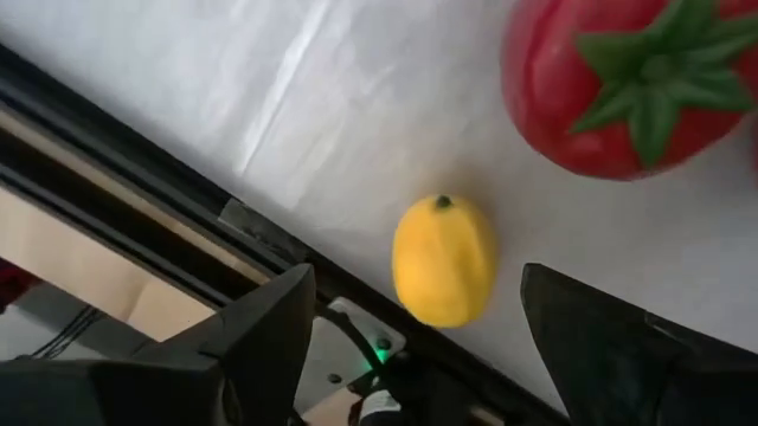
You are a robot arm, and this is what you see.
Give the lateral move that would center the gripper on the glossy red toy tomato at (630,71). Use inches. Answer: right: 2.0 inches
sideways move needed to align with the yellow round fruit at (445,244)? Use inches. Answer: right: 0.6 inches
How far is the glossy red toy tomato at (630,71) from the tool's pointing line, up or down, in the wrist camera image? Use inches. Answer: up: 2.2 inches
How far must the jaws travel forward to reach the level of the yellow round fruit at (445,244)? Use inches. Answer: 2.0 inches
